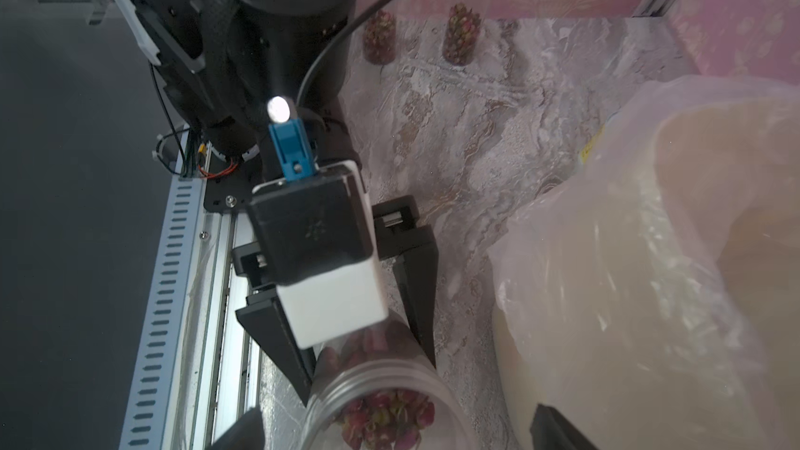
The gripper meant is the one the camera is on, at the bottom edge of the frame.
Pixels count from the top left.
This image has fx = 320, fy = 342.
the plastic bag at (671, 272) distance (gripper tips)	11.4 centimeters
